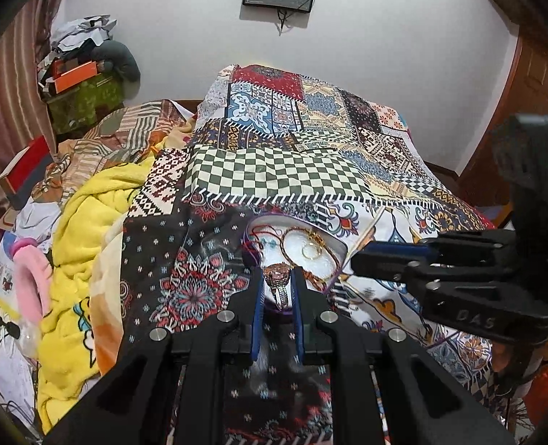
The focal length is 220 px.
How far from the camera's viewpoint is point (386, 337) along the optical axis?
0.064 metres

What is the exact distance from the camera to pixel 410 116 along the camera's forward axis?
1.390 meters

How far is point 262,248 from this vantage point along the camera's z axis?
207mm

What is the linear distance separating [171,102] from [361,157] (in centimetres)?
79.2

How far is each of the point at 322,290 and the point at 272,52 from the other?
1.448 m

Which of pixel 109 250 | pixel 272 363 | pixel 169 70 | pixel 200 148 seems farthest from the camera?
pixel 169 70

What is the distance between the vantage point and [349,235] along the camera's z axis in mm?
259

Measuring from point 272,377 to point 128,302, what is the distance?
163 mm

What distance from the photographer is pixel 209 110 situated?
1.703 ft

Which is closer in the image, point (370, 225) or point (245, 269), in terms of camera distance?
point (245, 269)

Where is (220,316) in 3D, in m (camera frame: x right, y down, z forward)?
(-0.021, 0.037, 0.080)

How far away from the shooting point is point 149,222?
0.226 meters

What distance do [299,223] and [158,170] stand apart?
0.230 m

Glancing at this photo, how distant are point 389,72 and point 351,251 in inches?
61.98

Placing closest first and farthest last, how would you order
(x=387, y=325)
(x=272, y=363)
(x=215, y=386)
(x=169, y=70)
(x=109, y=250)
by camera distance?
(x=215, y=386), (x=272, y=363), (x=387, y=325), (x=109, y=250), (x=169, y=70)

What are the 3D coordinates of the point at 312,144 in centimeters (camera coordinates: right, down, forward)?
(8.3, -16.8, 45.2)

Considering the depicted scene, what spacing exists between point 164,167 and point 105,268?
0.174 metres

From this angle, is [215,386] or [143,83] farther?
[143,83]

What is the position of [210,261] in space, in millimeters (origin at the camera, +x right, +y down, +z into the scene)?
(-63, 39, 211)

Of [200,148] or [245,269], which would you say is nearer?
[245,269]

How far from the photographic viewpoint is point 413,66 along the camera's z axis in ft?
3.478

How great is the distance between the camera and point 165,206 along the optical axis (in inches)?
9.50

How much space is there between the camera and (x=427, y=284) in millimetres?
90
